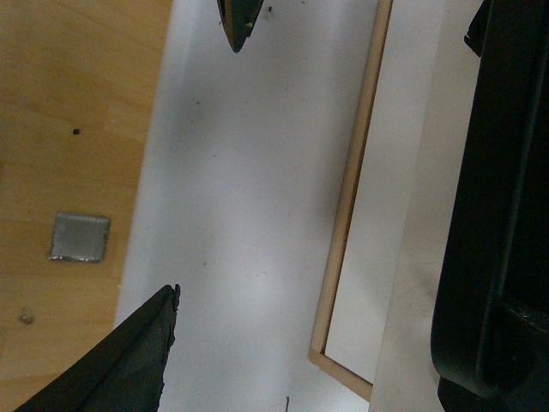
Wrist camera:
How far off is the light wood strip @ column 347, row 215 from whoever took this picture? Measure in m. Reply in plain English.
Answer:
The depth of the light wood strip @ column 347, row 215 is 0.306 m.
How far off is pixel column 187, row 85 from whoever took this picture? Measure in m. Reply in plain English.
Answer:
The depth of pixel column 187, row 85 is 0.223 m.
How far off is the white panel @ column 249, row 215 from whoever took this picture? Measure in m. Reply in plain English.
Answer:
The depth of the white panel @ column 249, row 215 is 0.258 m.
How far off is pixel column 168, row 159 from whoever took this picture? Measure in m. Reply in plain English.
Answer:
The depth of pixel column 168, row 159 is 0.220 m.
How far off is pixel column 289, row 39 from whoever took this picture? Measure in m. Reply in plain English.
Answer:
The depth of pixel column 289, row 39 is 0.266 m.
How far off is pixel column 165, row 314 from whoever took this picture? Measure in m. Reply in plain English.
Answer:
The depth of pixel column 165, row 314 is 0.091 m.
